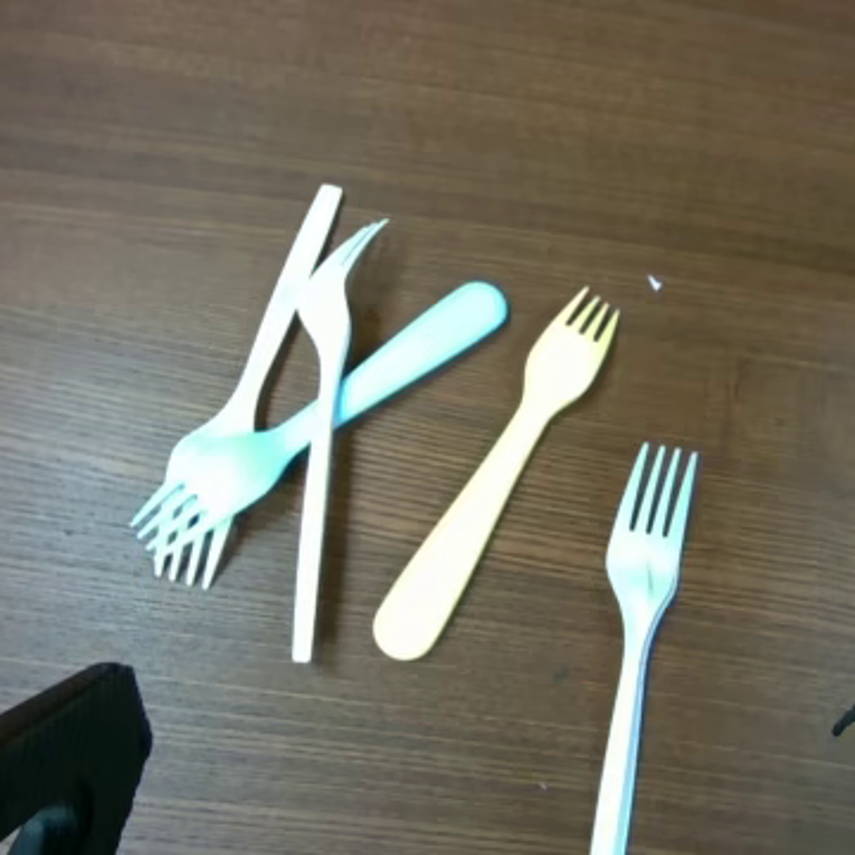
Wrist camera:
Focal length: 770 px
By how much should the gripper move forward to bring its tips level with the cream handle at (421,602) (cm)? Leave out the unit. 14.3
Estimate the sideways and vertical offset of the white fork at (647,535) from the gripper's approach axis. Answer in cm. right: 4.9 and down: 8.7
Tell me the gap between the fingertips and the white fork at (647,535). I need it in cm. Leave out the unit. 19.3
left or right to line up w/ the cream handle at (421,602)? left
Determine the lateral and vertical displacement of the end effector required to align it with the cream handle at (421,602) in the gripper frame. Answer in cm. left: 3.2 and down: 9.9
